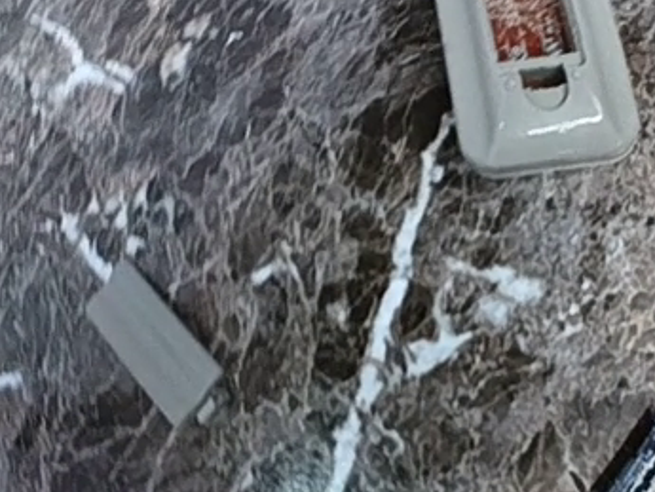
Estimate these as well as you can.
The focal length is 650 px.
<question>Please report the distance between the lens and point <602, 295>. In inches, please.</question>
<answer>6.5 in</answer>
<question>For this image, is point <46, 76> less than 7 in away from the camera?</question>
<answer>No</answer>
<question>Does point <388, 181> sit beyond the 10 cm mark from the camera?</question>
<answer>Yes</answer>
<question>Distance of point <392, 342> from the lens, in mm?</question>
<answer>181 mm</answer>
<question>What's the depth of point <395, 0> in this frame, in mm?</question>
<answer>198 mm</answer>
